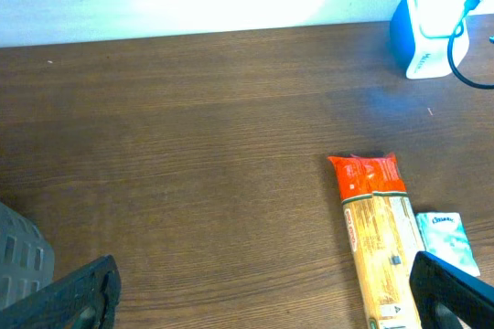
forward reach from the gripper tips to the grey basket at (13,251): 12.7 centimetres
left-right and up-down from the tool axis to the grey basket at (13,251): 22.3 centimetres to the left; 11.0 centimetres down
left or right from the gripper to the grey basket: Left
